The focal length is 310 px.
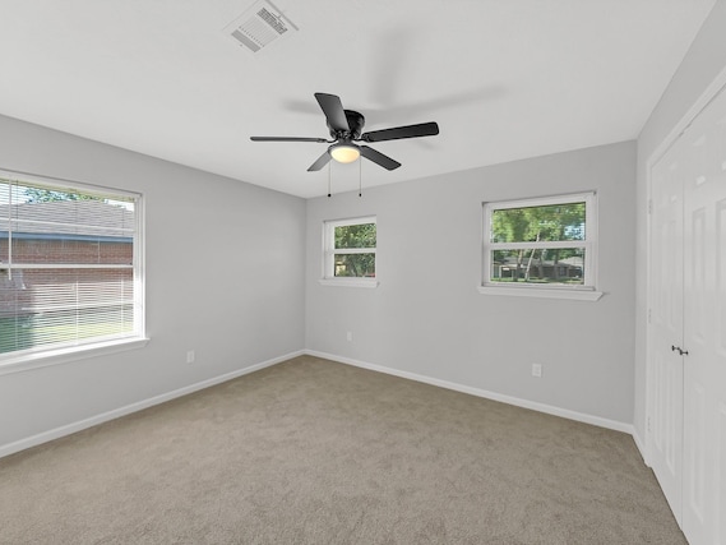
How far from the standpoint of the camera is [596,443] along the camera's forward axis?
8.05ft

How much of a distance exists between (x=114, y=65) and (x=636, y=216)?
3774 millimetres

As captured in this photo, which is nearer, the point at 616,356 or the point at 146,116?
the point at 146,116

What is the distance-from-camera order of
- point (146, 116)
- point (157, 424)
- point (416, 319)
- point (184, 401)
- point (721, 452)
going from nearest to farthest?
1. point (721, 452)
2. point (146, 116)
3. point (157, 424)
4. point (184, 401)
5. point (416, 319)

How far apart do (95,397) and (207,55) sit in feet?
9.43

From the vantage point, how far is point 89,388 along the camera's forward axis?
258 cm

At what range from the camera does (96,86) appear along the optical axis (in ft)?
6.01

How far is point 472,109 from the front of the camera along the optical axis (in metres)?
2.12

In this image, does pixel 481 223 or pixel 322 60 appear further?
pixel 481 223

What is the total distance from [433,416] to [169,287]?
293 cm

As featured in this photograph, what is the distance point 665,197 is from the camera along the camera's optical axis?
190 cm

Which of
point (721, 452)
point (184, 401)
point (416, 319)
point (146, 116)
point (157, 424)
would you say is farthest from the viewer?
point (416, 319)

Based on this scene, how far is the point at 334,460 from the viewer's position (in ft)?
7.19

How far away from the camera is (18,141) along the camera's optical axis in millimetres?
2220

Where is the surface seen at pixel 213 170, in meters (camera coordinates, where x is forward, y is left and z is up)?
(3.43, 1.69, 1.15)

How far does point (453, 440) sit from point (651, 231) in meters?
2.08

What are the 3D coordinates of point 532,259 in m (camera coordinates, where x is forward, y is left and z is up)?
(3.19, -1.73, 0.13)

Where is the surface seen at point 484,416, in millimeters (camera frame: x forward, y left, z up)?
(2871, -1117, -1336)

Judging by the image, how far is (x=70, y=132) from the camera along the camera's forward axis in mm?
2443

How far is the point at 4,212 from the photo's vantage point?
2.22m

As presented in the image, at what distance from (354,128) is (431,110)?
0.56m

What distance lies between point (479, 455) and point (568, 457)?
635 millimetres

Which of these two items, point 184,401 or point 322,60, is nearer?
point 322,60
